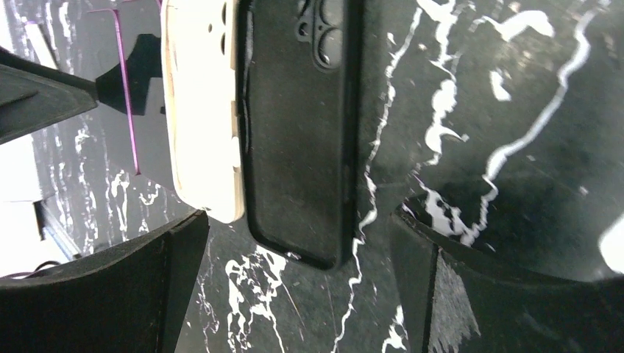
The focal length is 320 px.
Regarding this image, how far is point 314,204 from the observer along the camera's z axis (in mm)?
182

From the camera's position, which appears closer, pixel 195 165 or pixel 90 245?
pixel 195 165

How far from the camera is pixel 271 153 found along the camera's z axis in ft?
0.637

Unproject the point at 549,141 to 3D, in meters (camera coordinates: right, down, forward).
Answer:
(0.082, -0.013, 0.109)

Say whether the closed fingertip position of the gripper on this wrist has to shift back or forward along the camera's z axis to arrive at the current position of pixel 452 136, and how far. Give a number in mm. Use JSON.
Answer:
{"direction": "back", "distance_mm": 20}

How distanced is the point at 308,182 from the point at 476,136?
0.294 feet

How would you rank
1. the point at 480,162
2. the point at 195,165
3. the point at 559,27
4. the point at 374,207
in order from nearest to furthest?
1. the point at 559,27
2. the point at 480,162
3. the point at 374,207
4. the point at 195,165

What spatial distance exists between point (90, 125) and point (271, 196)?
30.0cm

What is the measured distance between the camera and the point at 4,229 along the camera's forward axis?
614mm

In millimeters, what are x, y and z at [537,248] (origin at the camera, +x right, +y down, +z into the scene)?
(85, 26, 119)

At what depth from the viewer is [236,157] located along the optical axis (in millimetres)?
206

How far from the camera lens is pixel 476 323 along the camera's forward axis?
0.236 feet

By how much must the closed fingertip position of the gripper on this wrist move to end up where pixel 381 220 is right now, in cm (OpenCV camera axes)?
(4.2, 0.3, 0.8)

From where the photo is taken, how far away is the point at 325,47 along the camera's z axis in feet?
0.513

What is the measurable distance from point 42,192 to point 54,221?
0.205 ft

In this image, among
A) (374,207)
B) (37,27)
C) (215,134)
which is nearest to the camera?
(374,207)

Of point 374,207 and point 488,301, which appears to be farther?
point 374,207

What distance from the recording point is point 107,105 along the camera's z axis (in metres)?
0.331

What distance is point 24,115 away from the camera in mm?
224

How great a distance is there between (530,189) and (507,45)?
0.171ft

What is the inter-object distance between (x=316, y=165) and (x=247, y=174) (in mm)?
56

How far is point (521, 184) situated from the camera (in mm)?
117

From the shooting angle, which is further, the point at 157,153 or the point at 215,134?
the point at 157,153

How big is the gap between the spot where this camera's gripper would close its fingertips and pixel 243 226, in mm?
90

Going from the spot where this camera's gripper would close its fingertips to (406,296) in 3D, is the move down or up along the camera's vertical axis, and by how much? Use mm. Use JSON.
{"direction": "down", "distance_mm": 27}

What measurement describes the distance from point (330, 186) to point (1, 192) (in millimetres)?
722

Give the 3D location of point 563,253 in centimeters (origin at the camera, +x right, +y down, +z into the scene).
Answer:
(9.0, 2.7, 11.4)
